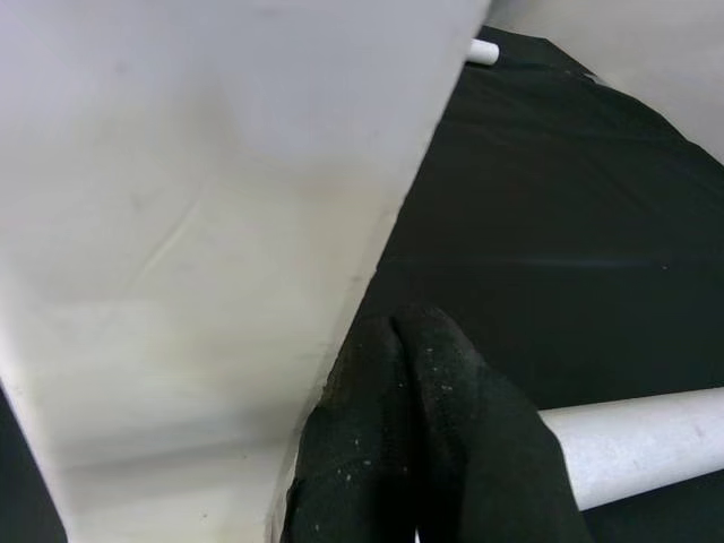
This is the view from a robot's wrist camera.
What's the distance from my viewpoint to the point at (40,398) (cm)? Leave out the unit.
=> 6.2
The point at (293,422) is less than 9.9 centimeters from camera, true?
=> yes
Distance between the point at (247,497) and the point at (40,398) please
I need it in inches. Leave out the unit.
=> 1.7
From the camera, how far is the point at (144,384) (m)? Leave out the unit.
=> 0.064
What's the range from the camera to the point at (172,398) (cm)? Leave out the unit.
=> 6.7
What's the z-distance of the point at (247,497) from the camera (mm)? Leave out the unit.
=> 90
